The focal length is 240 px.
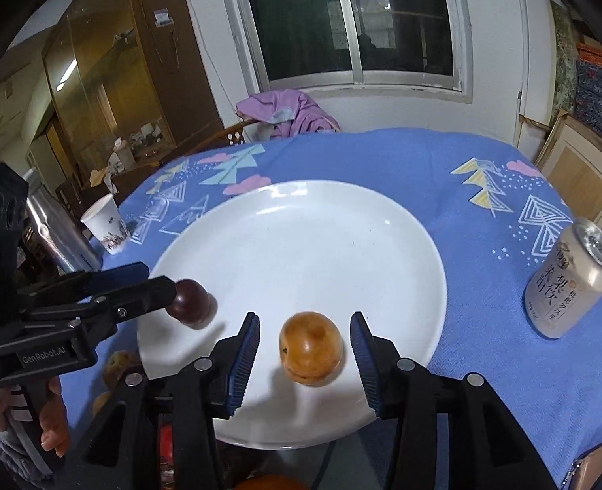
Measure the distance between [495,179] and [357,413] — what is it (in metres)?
0.351

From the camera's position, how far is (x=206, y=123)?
1.175 metres

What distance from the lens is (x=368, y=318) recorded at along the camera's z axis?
0.566ft

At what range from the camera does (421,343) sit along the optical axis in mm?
127

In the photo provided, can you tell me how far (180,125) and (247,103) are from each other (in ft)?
1.199

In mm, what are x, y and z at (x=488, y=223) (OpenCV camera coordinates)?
(215, -28, 219)

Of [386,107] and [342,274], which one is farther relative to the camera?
[386,107]

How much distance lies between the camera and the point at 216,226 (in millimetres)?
264

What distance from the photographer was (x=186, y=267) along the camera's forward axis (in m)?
0.236

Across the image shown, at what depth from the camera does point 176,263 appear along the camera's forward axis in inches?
9.07

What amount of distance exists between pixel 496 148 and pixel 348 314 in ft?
1.388

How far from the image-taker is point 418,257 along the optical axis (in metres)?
0.179

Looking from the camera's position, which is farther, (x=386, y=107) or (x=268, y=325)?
(x=386, y=107)

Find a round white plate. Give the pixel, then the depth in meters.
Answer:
(304, 232), 0.252 meters

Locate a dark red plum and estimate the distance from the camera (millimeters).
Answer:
[191,302], 175 millimeters

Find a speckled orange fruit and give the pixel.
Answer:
[310,344]

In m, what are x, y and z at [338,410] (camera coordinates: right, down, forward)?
(0.022, 0.097, 0.118)

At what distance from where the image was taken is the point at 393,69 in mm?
963

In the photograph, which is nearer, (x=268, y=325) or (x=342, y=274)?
(x=268, y=325)

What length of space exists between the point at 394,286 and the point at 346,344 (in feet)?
0.197
